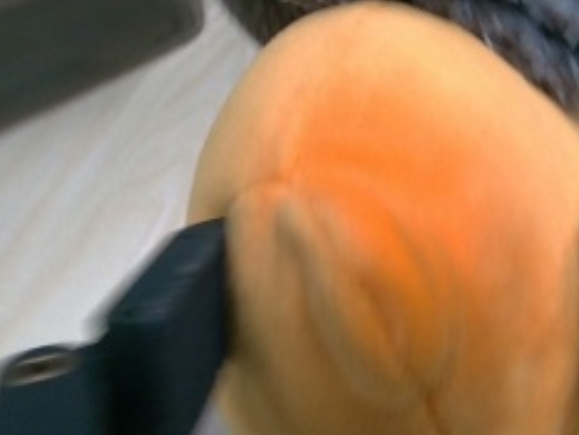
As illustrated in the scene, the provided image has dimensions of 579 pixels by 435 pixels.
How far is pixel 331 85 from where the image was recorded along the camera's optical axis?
88 mm

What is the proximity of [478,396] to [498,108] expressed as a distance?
54 mm

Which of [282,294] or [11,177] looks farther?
[11,177]

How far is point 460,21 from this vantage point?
105 mm

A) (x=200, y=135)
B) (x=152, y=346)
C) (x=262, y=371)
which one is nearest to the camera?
(x=152, y=346)

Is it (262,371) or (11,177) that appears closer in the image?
(262,371)

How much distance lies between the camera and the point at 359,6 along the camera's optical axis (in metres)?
0.109

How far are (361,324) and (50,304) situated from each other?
17.6cm

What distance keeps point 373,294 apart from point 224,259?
25mm

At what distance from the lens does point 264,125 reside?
0.298ft

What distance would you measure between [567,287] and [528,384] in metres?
0.017

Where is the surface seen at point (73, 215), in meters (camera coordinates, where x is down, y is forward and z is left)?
(-0.001, 0.249, 0.093)

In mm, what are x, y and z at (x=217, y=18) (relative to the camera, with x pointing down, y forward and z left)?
(-120, 332, 42)

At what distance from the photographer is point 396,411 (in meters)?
0.080

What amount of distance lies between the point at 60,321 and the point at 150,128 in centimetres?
10.6

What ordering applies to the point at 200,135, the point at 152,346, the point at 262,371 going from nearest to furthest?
the point at 152,346, the point at 262,371, the point at 200,135

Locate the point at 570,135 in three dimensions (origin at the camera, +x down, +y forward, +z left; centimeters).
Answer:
(-1.5, 9.4, -5.2)

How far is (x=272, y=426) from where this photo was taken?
89 mm

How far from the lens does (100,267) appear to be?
0.228 metres

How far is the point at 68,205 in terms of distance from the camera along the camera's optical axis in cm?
25.3

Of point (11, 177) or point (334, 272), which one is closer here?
point (334, 272)

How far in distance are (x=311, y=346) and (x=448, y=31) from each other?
6.7 centimetres

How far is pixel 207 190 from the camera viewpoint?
99 mm
